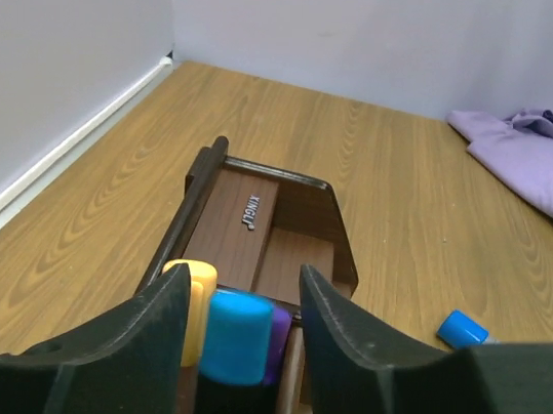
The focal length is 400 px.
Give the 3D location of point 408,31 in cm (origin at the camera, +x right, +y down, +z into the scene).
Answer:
(20.1, -26.8, 62.7)

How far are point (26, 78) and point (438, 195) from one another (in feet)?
1.575

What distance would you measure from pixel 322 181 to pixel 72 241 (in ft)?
0.811

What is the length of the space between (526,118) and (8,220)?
680 millimetres

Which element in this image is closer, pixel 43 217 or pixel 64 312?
pixel 64 312

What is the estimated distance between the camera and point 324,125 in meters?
0.584

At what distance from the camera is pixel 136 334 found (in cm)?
8.4

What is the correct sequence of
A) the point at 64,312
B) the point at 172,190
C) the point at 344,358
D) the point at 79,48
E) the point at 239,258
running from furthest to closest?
the point at 79,48, the point at 172,190, the point at 64,312, the point at 239,258, the point at 344,358

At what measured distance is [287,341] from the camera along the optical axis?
0.599 feet

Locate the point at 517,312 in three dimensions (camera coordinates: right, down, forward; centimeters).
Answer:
(22.7, 9.9, 37.9)

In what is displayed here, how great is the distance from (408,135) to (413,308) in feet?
1.022

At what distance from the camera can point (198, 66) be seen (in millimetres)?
674

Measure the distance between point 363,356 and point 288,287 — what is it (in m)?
0.188

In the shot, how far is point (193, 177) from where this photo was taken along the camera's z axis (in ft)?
0.795

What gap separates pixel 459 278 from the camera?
0.401 m

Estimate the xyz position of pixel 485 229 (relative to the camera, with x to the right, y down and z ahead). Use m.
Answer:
(0.239, 0.025, 0.464)

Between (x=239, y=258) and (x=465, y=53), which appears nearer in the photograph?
(x=239, y=258)

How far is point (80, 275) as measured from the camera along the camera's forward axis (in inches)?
13.38

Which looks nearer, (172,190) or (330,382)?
(330,382)

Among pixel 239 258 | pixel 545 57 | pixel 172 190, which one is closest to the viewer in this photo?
pixel 239 258

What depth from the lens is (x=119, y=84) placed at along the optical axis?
1.887 ft

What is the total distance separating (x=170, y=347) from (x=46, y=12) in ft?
1.432

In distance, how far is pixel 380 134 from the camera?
23.13 inches
